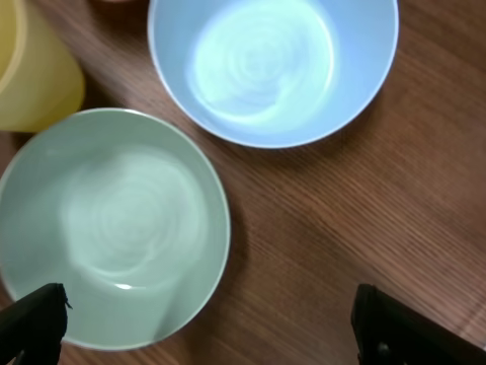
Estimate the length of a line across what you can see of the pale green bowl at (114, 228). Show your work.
Real span ~ 12.5 cm
Edge pixels: (19, 152), (206, 303)
Span in the image = sqrt((206 - 19)**2 + (303 - 152)**2) = 240 px
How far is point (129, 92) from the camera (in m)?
0.212
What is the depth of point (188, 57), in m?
0.206
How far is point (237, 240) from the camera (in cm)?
20.8
